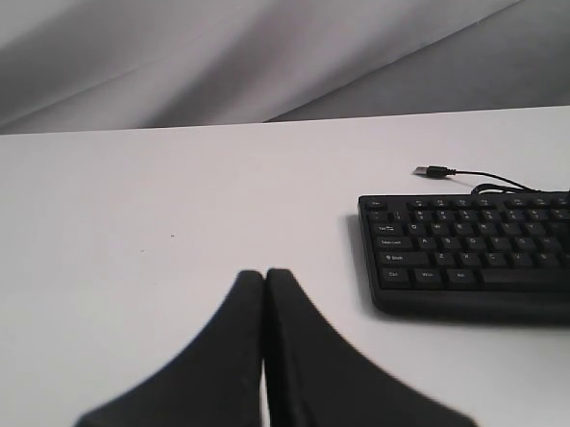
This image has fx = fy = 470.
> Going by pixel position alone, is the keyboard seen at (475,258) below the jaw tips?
No
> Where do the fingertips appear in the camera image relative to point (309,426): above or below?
Above
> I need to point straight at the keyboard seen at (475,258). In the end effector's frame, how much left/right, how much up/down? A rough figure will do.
Right 16 cm, then down 10 cm
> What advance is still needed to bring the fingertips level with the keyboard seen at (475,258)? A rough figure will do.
Approximately 22 cm
